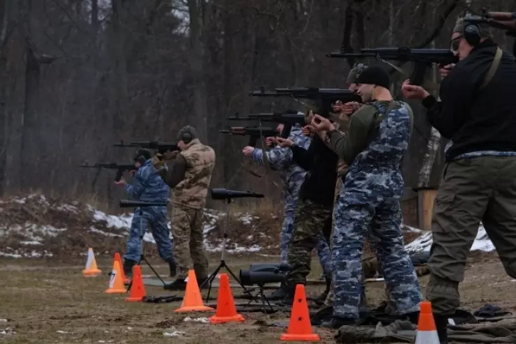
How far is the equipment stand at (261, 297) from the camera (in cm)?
1401.9
